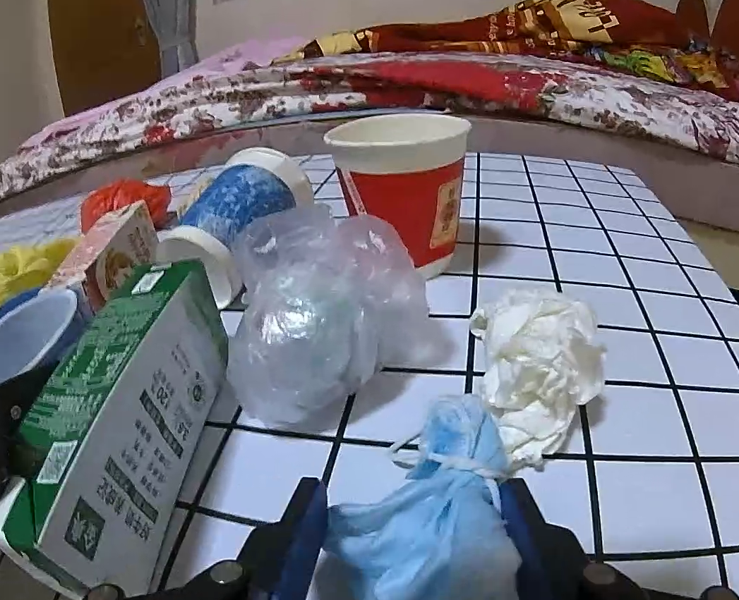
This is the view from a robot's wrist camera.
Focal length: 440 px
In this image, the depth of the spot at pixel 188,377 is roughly 15cm.
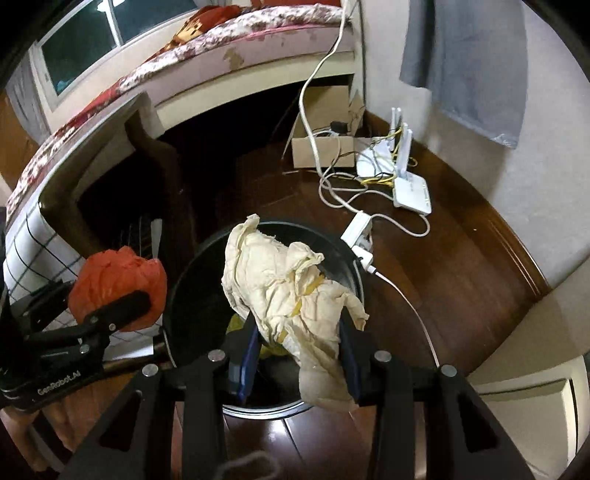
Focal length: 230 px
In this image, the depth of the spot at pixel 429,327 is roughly 40cm.
